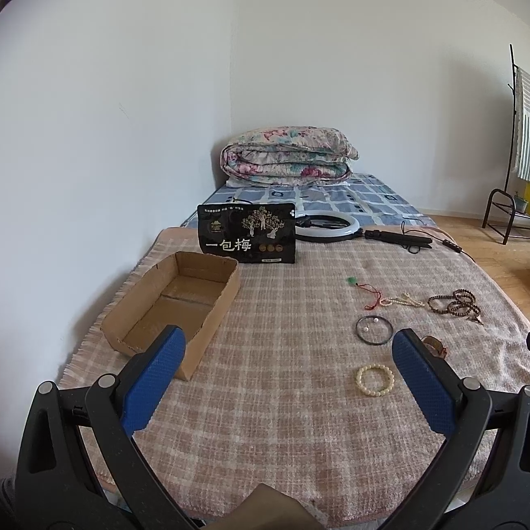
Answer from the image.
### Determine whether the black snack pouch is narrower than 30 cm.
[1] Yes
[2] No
[1] Yes

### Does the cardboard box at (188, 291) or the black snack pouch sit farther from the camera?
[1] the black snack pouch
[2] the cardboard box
[1] the black snack pouch

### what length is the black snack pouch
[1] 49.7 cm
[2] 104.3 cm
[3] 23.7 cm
[3] 23.7 cm

